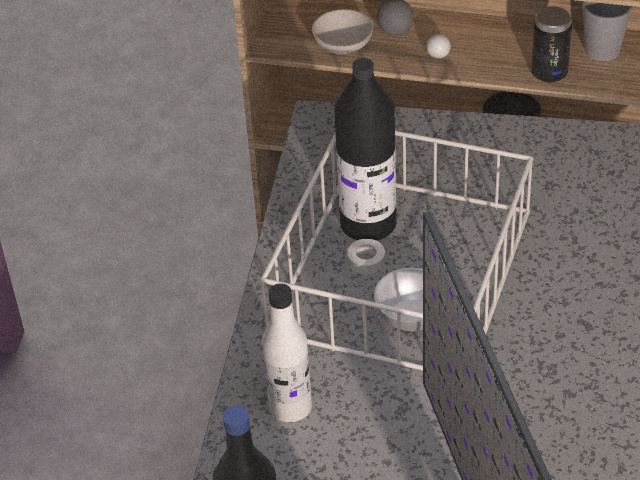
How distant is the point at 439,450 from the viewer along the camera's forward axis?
6.937 feet

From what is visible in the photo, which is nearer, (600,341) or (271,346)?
(271,346)

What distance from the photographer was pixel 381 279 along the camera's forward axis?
2.283 metres

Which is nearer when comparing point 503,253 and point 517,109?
point 503,253

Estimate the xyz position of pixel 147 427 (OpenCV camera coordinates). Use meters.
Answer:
(-0.335, 0.364, 3.034)

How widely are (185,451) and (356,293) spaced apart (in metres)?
0.798

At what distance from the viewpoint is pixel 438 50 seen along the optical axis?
9.058ft

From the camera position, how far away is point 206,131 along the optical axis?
3654 mm

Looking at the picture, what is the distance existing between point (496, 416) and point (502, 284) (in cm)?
65.1

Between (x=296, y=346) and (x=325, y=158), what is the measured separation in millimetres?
407

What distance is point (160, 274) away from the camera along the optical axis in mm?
3328

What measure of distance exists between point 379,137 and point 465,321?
58.7cm

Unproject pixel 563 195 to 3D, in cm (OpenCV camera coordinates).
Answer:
(38.3, -7.0, 245.9)

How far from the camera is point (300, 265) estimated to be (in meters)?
2.364

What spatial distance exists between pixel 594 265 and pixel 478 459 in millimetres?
618

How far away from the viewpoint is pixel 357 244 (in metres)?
2.375

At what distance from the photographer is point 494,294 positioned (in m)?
2.281

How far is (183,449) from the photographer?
117.76 inches

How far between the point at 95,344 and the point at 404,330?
1.109 meters

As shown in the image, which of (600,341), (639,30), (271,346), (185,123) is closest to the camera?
(271,346)

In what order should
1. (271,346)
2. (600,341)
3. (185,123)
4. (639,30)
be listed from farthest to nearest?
(185,123) → (639,30) → (600,341) → (271,346)

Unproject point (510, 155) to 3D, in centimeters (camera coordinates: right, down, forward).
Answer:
(28.8, -12.8, 235.7)
